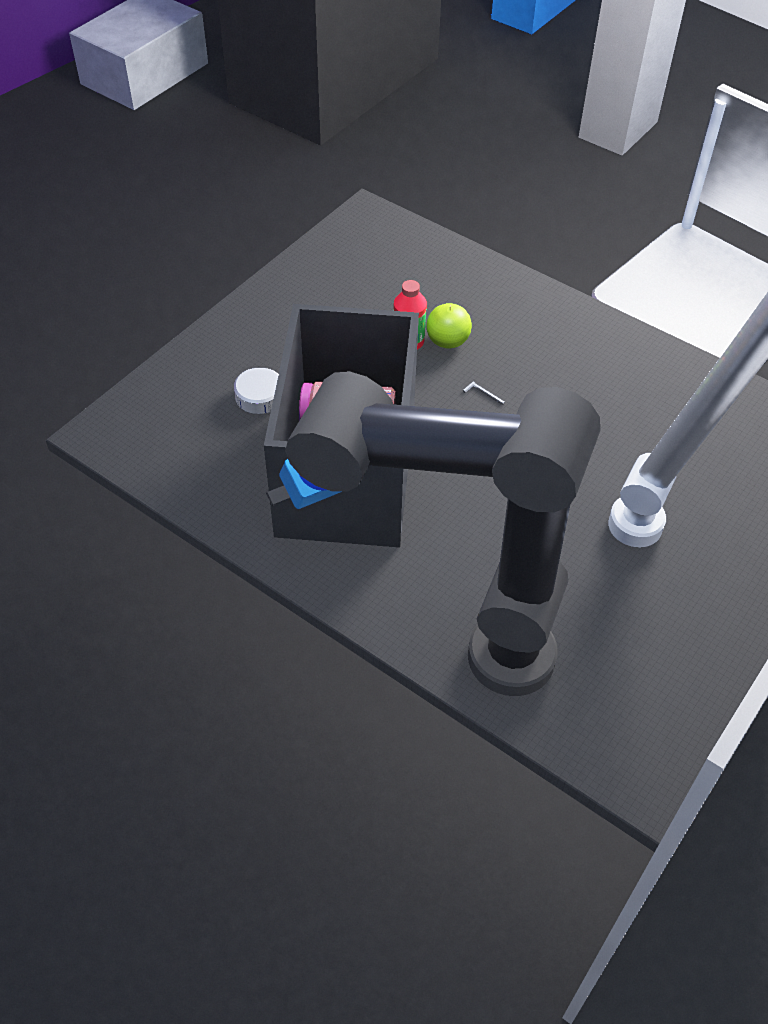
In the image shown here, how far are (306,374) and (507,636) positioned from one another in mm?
627

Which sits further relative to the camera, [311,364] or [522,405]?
[311,364]

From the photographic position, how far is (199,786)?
2416mm

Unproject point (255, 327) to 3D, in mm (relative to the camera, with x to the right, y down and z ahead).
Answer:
(-237, -340, 2041)

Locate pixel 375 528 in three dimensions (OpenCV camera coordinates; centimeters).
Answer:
(-1.3, 2.5, 170.5)

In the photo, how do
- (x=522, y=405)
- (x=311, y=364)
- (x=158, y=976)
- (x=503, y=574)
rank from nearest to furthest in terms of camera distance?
(x=522, y=405) → (x=503, y=574) → (x=311, y=364) → (x=158, y=976)

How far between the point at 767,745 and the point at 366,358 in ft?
4.463

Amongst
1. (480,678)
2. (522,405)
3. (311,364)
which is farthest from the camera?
(311,364)

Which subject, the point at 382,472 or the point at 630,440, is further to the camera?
the point at 630,440

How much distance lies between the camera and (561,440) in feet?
3.951

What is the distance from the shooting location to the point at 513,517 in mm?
1322

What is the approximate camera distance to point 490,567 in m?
1.718

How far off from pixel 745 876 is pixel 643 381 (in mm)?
1089

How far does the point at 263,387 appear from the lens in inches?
74.79

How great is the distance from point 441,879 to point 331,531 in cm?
95.3

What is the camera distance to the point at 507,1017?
2.135 m

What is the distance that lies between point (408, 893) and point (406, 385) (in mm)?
1159

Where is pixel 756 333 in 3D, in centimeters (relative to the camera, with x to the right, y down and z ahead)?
(45.9, -22.0, 136.6)

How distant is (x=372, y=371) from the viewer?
1.844m

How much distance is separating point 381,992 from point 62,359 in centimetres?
196.8

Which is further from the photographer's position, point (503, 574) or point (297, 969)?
point (297, 969)

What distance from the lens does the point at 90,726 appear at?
2.500m

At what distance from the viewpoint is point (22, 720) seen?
2.507m
